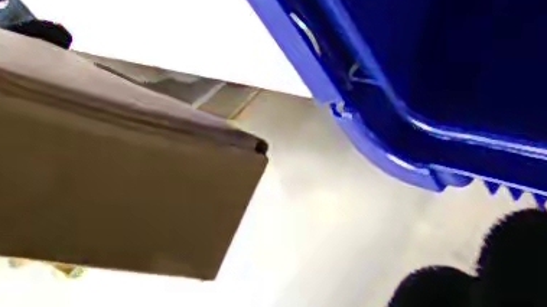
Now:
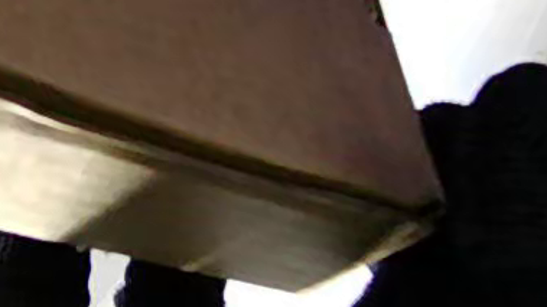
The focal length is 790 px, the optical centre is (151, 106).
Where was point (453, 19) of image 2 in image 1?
[260, 266]
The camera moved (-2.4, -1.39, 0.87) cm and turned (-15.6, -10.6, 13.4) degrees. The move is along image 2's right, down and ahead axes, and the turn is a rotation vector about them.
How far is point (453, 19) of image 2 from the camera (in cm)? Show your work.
Match in image 1: (260, 266)
Lens distortion: small
With the camera's turn undone = (260, 266) rotated by (15.6, 10.6, -13.4) degrees = (422, 4)
Parallax in x = 422 − 453 = -31 px
Pixels from centre = 422 − 151 = 271 px
Depth = (focal length × move right − pixels from centre × move ahead) / parallax = (790 × (-2.4) − 271 × 0.87) / (-31) = (-1896 − 235.77) / (-31) = -2131.77 / (-31) = 68.8 cm
